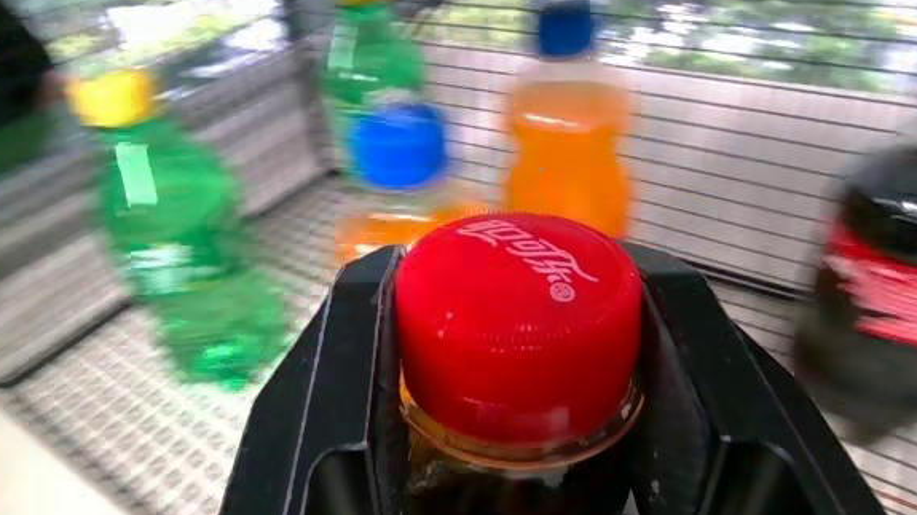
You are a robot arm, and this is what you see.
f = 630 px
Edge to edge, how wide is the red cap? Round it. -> around 1 inch
